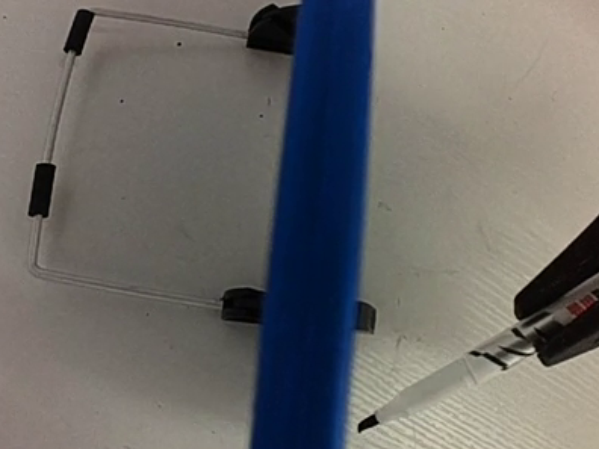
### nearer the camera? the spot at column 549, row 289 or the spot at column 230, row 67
spot at column 549, row 289

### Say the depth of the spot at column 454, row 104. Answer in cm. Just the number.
30.5

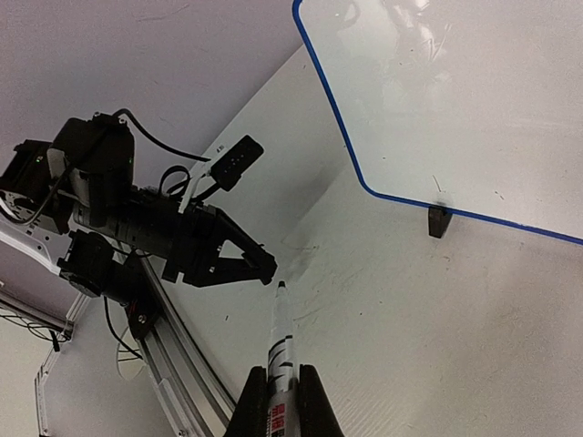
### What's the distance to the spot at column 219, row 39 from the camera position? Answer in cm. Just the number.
59.7

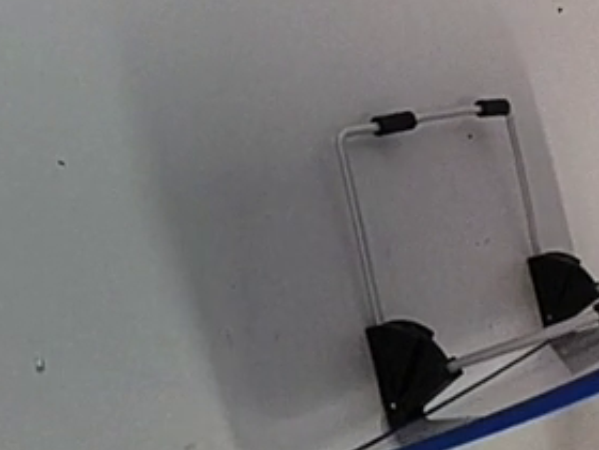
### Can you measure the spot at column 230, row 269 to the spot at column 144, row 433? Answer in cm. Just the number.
8.2

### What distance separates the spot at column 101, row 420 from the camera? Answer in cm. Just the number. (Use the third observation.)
26.4

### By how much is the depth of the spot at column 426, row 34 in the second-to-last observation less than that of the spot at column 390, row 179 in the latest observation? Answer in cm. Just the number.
23.4

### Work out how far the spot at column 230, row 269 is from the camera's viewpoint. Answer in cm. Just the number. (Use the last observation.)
31.7

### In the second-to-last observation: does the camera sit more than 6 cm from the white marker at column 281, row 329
yes

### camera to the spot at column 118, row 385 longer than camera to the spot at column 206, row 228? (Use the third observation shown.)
no

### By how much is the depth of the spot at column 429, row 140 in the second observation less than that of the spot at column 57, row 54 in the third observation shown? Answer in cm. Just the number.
6.5

